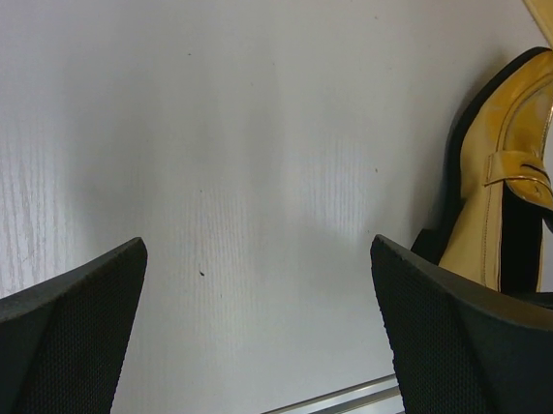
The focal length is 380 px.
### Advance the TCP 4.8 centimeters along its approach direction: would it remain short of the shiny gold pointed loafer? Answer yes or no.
Yes

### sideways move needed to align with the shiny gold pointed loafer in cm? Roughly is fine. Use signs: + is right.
+19

